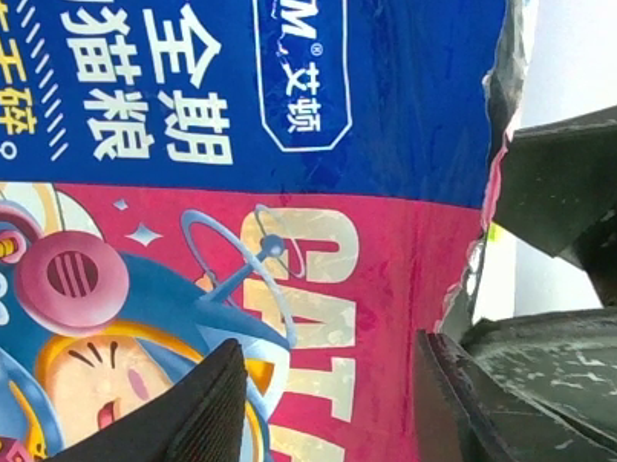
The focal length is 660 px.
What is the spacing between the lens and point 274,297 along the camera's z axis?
19.0 cm

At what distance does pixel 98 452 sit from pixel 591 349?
0.346 feet

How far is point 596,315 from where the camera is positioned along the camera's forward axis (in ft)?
0.464

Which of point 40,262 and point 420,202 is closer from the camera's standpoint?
point 420,202

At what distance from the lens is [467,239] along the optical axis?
0.527 feet

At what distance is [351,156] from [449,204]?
0.030 meters

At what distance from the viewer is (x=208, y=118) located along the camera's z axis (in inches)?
7.25

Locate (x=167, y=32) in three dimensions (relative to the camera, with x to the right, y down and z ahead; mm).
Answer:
(-37, -52, 179)

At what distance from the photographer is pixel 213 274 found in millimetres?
195

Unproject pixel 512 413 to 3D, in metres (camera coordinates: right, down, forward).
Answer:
(0.030, 0.027, 0.095)

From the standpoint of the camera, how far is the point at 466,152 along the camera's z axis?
157 mm

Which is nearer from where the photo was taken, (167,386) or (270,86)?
(270,86)

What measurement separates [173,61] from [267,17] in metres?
0.029

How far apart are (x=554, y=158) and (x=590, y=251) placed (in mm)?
45

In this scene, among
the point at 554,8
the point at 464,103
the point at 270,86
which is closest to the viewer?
the point at 464,103

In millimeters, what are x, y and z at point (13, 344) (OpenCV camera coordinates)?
(-95, 37, 214)

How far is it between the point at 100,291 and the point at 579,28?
0.817 meters

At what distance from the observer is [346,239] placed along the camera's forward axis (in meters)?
0.181

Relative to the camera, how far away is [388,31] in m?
0.163

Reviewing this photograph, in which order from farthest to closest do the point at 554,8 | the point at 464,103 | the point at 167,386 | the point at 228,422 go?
the point at 554,8 → the point at 167,386 → the point at 464,103 → the point at 228,422

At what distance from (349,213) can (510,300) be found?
0.772m

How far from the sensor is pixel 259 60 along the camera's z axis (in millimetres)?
175

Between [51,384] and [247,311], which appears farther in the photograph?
[51,384]
